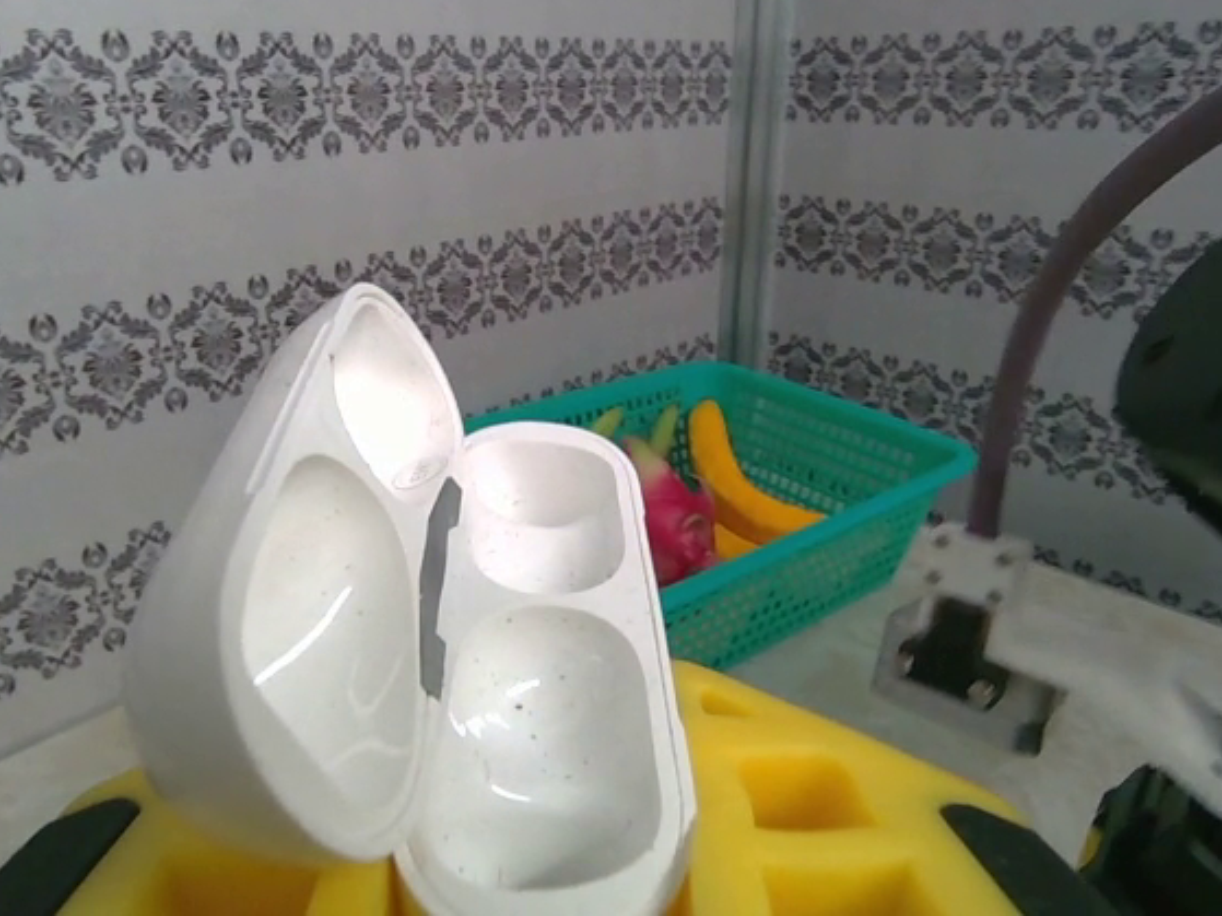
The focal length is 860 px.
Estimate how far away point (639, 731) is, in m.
0.07
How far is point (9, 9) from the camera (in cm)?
39.5
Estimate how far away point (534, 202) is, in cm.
64.8
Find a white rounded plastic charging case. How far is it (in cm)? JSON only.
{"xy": [401, 637], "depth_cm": 6.7}
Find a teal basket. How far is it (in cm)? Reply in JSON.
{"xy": [829, 455], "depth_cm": 65.5}
